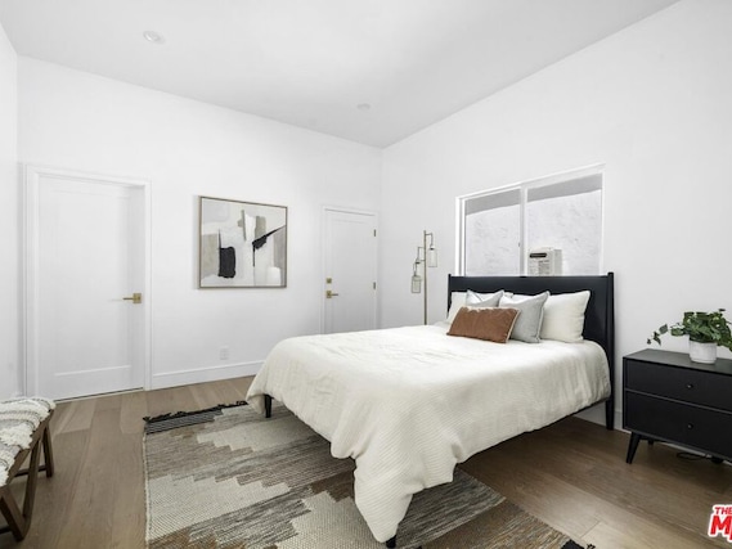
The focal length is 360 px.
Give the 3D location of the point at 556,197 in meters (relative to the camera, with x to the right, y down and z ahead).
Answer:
(1.70, -0.69, 3.27)

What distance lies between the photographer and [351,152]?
16.1ft

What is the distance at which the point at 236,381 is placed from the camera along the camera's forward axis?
3857mm

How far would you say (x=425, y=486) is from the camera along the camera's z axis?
152cm

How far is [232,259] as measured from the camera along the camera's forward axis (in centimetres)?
395

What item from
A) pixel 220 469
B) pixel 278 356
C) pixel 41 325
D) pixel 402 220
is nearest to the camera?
pixel 220 469

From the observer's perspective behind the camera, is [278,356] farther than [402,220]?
No

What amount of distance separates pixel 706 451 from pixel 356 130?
14.0ft

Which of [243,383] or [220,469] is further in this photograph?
[243,383]

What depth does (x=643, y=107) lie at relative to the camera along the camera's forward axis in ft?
8.60

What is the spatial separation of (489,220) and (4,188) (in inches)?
166

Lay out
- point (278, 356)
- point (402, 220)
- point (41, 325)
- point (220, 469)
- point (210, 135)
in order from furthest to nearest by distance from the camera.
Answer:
1. point (402, 220)
2. point (210, 135)
3. point (41, 325)
4. point (278, 356)
5. point (220, 469)

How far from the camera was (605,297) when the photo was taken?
277cm

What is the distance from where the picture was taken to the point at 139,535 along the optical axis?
154 cm

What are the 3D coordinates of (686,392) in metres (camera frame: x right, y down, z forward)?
(1.81, 0.67, 2.07)

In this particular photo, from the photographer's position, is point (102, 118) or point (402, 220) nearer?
point (102, 118)

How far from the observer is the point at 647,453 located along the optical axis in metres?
2.37

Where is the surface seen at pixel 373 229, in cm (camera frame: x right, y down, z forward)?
(11, -64, 511)

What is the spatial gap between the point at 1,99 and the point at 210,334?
2.53 meters

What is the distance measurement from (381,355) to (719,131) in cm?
253

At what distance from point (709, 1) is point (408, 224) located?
3082 millimetres

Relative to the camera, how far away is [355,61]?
3080 mm

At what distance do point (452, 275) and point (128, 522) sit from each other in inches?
132
